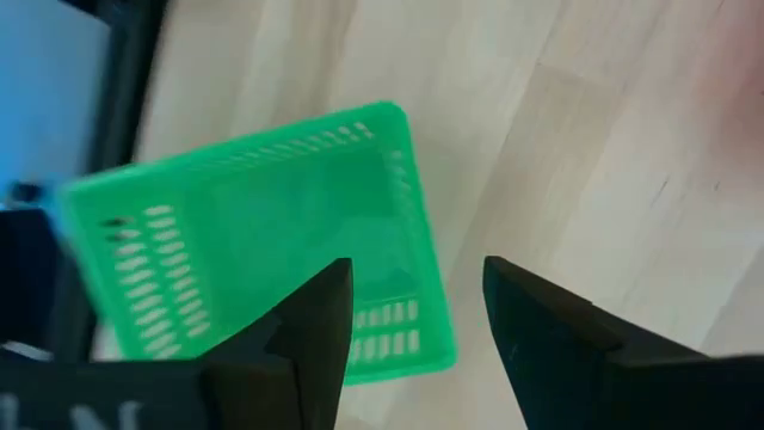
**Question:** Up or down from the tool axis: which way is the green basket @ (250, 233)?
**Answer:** down

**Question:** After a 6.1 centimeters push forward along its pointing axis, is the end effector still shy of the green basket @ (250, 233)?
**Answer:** yes

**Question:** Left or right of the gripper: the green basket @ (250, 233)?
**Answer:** left

